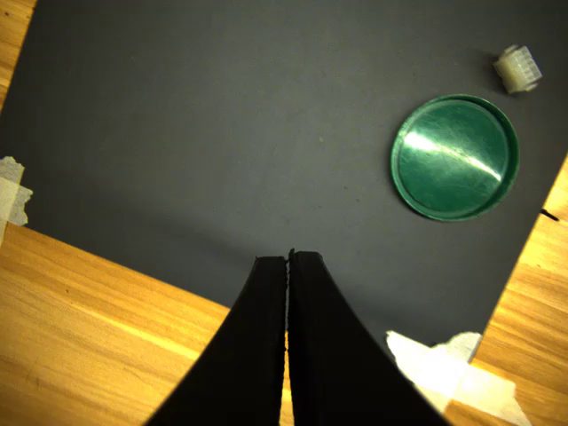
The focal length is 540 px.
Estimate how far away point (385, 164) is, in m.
0.36
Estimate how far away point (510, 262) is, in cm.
36.4
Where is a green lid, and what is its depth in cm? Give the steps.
Pixel: (455, 155)
Endpoints: (390, 158), (518, 158)
Apparent span = 518 − 390 = 128 px
Actual span ≈ 7.9 cm
Depth = focal length × actual span ÷ apparent span = 540 × 7.9 ÷ 128 = 33.3 cm
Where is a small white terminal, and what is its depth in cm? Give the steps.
Pixel: (517, 69)
Endpoints: (506, 49), (528, 90)
Apparent span = √((528 − 506)² + (90 − 49)²) = 47 px
Actual span ≈ 3.0 cm
Depth = focal length × actual span ÷ apparent span = 540 × 3.0 ÷ 47 = 34.5 cm
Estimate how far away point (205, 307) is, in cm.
38.1
